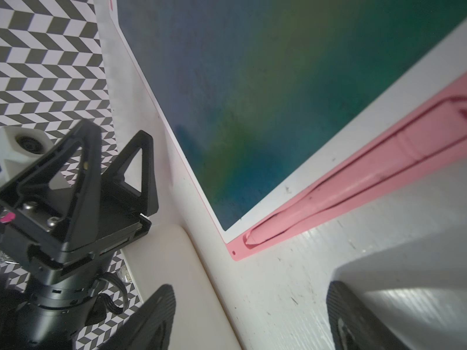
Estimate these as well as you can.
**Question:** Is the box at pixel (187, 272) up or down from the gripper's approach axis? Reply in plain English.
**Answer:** In gripper coordinates, pointing straight at the box at pixel (187, 272) requires the gripper to move down.

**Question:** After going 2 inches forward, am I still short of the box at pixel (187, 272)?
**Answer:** yes

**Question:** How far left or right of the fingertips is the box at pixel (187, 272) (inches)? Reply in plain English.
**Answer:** In the left-right direction, the box at pixel (187, 272) is displaced from the claw by 2.1 inches to the left.

